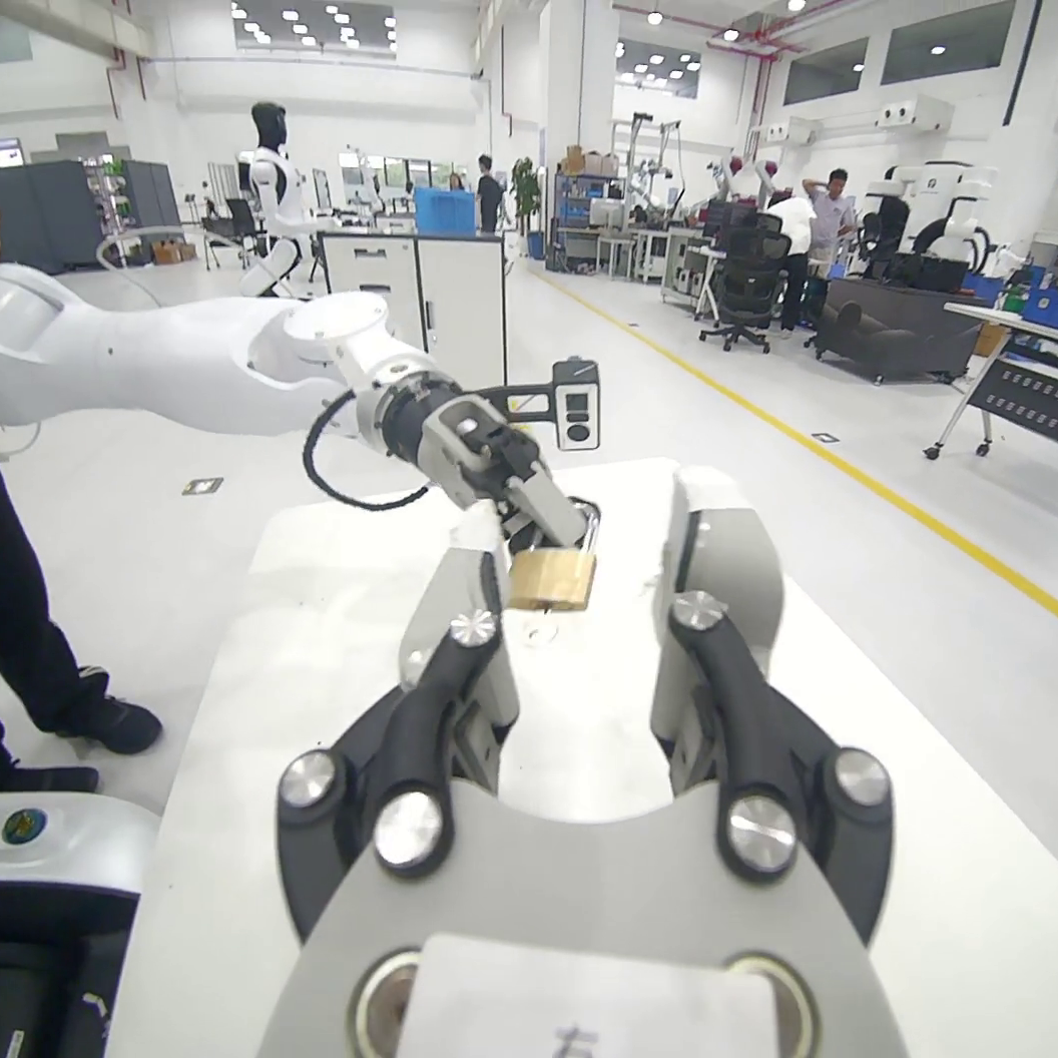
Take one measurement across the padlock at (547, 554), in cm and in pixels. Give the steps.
Real size ≈ 3.8 cm
Edges: (519, 552), (595, 559)
Size in the image = √((595 − 519)² + (559 − 552)²) = 76 px
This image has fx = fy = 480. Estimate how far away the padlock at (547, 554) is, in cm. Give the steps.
Depth = focal length × real size / size in the image = 480 × 3.8 / 76 = 24.0 cm
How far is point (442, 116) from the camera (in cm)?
586.6
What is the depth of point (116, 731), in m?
1.011
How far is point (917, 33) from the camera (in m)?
4.823
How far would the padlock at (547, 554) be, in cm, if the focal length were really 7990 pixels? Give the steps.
Depth = focal length × real size / size in the image = 7990 × 3.8 / 76 = 399.5 cm
